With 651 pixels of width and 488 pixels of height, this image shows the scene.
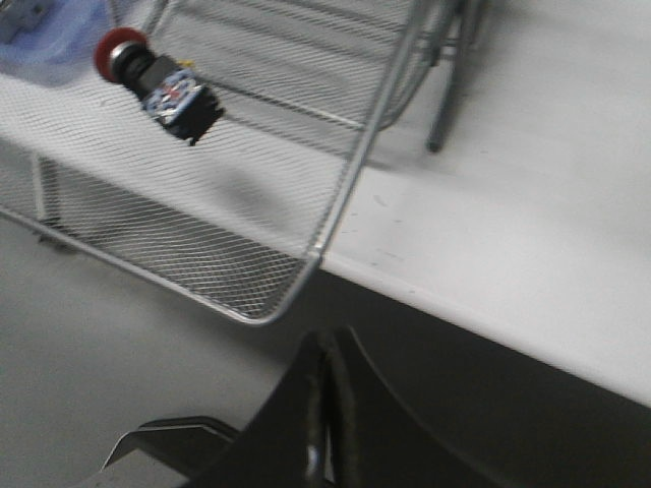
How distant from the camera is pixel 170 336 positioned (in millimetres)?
1219

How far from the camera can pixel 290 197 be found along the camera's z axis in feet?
1.26

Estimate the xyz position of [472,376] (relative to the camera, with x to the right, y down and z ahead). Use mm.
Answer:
(311, 299, 1043)

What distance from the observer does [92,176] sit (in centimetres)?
42.6

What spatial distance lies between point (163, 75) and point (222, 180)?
0.12 meters

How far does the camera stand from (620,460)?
93.6 centimetres

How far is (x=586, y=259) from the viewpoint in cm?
33.6

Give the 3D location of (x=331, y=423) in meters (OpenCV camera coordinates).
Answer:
(0.002, 0.033, 0.087)

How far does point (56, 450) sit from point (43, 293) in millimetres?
395

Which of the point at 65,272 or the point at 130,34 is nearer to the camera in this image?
the point at 130,34

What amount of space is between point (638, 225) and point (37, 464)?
51.13 inches

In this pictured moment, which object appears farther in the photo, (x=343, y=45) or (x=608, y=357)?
(x=343, y=45)

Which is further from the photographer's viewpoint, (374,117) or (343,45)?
(343,45)

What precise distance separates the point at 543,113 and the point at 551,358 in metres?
0.18

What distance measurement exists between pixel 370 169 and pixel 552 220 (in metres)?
0.13

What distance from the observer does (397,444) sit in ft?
0.22

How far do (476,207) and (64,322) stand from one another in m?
1.21

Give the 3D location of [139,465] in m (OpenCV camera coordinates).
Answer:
(-0.273, 0.349, 0.757)

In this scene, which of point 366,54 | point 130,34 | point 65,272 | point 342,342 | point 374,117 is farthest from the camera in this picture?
point 65,272

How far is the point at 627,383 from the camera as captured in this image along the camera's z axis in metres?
0.30

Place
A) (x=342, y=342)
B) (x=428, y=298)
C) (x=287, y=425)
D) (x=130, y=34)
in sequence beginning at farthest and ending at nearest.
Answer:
(x=428, y=298) > (x=130, y=34) > (x=342, y=342) > (x=287, y=425)

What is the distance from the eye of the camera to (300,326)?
1165mm

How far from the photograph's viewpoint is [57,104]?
45.5cm
